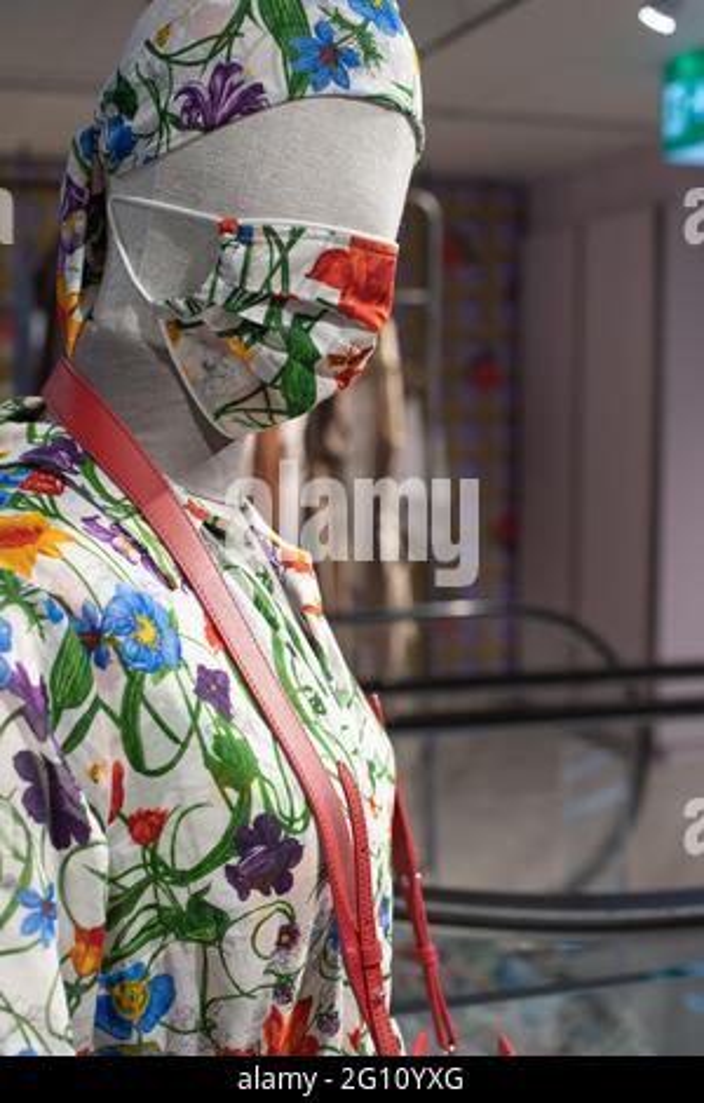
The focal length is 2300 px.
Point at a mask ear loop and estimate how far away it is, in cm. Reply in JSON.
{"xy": [125, 256], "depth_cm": 120.2}
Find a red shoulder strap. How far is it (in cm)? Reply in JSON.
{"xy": [261, 684], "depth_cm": 117.7}
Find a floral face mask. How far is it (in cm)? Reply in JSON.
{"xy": [275, 317], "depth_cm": 120.0}
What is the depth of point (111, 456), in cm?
119.9
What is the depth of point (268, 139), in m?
1.187
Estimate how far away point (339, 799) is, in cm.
119.5
